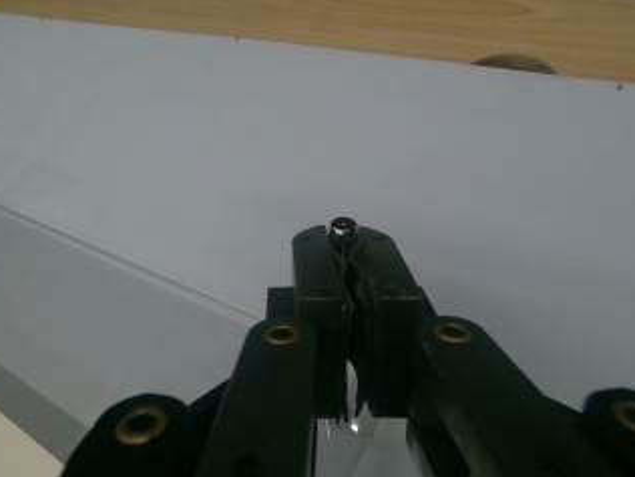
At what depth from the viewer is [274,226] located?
180 mm

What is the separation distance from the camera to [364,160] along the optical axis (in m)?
0.19

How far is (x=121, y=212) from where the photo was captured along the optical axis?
203 millimetres

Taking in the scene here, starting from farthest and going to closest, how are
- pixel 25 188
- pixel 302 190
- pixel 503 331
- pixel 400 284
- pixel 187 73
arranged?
1. pixel 187 73
2. pixel 25 188
3. pixel 302 190
4. pixel 503 331
5. pixel 400 284

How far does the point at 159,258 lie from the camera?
0.18 meters

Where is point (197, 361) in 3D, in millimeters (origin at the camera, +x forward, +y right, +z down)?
(153, -42, 43)

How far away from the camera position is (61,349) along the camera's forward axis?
166 mm

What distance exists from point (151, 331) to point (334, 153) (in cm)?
10.7

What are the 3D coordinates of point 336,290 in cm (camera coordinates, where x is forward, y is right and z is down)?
(8.0, 0.3, 0.9)

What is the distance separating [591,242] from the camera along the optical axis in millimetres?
152

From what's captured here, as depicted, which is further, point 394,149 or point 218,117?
point 218,117

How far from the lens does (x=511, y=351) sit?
0.447 ft

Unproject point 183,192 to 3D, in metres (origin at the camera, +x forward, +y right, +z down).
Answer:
(0.202, -0.063, -0.022)

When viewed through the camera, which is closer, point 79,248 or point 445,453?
point 445,453

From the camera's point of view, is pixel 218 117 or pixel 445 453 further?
pixel 218 117

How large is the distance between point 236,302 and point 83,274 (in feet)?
0.24

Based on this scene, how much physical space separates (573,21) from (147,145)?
243 millimetres

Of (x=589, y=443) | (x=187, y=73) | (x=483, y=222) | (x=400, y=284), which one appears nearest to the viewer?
(x=589, y=443)

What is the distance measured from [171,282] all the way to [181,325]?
0.067ft

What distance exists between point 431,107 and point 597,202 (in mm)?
80

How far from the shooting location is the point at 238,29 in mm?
309

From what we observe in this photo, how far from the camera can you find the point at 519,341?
0.451 ft

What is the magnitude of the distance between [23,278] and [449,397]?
199 mm
